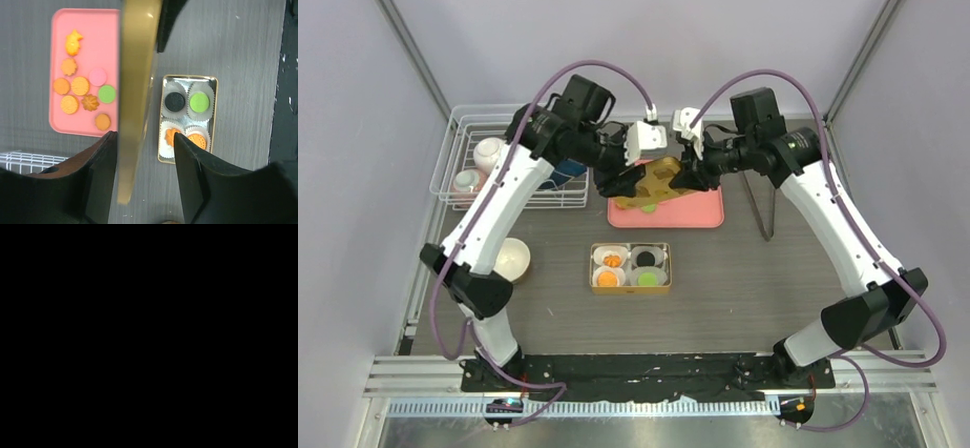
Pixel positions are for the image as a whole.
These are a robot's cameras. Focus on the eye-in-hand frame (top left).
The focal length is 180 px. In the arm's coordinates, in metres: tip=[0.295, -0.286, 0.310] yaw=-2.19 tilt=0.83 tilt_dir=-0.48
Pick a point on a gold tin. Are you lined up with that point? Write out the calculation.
Gold tin: at (213, 117)
Where the gripper would land, going straight down: (145, 135)
Error right in the picture ≈ 0.108 m
Error up in the picture ≈ -0.004 m
Picture right, in the arm's axes = (cos(yaw), sin(yaw)) = (cos(-2.19), sin(-2.19)) = (-0.580, -0.814)
Picture up, in the arm's axes = (-sin(yaw), cos(yaw)) = (0.814, -0.580)
Move = error right × picture right + error up × picture up = 0.108 × (-0.580, -0.814) + (-0.004) × (0.814, -0.580) = (-0.066, -0.086) m
Target = tip + move = (0.295, -0.286) + (-0.066, -0.086) = (0.229, -0.372) m
Length of the move = √((-0.066)² + (-0.086)²) = 0.108 m
Lined up (within 0.02 m)? 0.108 ≥ 0.02, so no
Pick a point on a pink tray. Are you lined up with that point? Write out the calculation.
Pink tray: at (58, 37)
Where the gripper would land, going straight down: (145, 135)
Error right in the picture ≈ -0.266 m
Error up in the picture ≈ 0.189 m
Picture right, in the arm's axes = (cos(yaw), sin(yaw)) = (cos(-2.19), sin(-2.19)) = (-0.580, -0.814)
Picture up, in the arm's axes = (-sin(yaw), cos(yaw)) = (0.814, -0.580)
Move = error right × picture right + error up × picture up = -0.266 × (-0.580, -0.814) + 0.189 × (0.814, -0.580) = (0.308, 0.107) m
Target = tip + move = (0.295, -0.286) + (0.308, 0.107) = (0.603, -0.179) m
Length of the move = √(0.308² + 0.107²) = 0.326 m
Lined up (within 0.02 m)? 0.326 ≥ 0.02, so no
